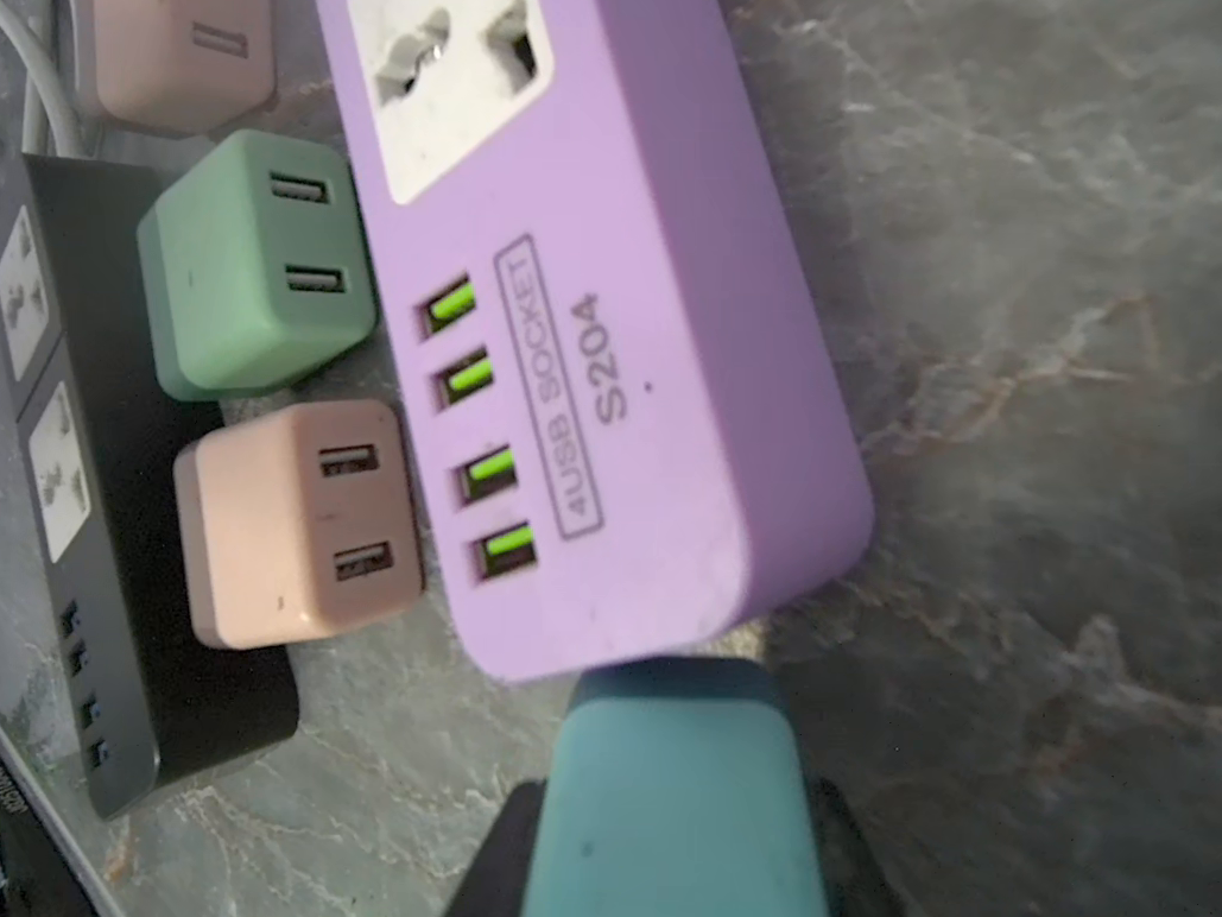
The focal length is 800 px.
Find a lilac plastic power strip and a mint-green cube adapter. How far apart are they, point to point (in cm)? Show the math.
Lilac plastic power strip: at (660, 405), depth ≈ 8.5 cm
Mint-green cube adapter: at (257, 271), depth ≈ 14.9 cm
Offset across the image ≈ 7.9 cm
Depth offset = 14.9 - 8.5 = 6.4 cm
Total distance = √(offset across the image² + depth offset²) = √(7.9² + 6.4²) = 10.2 cm
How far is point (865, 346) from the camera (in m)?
0.103
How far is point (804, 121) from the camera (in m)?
0.107
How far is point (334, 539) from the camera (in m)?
0.147
